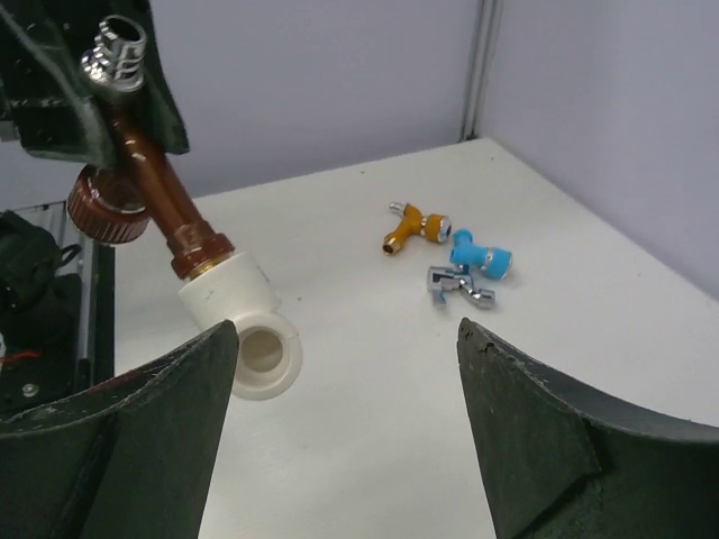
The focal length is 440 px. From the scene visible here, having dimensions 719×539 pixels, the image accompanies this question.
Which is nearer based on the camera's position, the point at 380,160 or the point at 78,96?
the point at 78,96

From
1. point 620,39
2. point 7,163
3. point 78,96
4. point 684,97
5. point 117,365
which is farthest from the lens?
point 7,163

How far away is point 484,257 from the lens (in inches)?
21.87

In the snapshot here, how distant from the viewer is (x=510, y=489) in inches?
3.92

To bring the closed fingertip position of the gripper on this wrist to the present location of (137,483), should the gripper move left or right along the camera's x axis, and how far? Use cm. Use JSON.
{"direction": "left", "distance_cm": 3.7}

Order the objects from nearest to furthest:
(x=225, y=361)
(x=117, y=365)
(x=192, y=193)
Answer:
(x=225, y=361) < (x=117, y=365) < (x=192, y=193)

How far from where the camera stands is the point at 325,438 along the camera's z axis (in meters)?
0.418

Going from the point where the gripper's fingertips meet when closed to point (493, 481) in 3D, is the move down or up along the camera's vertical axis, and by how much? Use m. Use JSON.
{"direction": "down", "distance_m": 0.033}

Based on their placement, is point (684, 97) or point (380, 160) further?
point (380, 160)

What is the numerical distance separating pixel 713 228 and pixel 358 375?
0.471m

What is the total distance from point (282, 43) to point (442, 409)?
606mm

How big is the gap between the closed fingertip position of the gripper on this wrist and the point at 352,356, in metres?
0.347

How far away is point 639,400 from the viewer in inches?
17.46

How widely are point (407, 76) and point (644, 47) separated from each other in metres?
0.391

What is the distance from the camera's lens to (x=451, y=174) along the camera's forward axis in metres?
0.777

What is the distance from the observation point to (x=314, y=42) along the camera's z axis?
2.357ft

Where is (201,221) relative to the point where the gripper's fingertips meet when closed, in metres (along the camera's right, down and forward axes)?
(-0.067, -0.043, 0.047)

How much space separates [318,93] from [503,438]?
0.768m

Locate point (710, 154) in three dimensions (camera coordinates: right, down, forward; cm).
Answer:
(41.7, -14.1, 51.7)

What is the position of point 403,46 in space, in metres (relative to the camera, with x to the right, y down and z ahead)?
(0.079, -0.405, 0.782)

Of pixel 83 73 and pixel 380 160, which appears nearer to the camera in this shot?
pixel 83 73

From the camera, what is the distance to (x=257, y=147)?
2.606ft

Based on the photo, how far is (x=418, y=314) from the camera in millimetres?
533

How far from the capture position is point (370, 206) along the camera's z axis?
2.317ft

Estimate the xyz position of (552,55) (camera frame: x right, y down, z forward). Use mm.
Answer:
(305, -344, 689)

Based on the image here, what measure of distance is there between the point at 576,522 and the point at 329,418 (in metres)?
0.381

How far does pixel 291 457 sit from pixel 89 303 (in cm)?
34.3
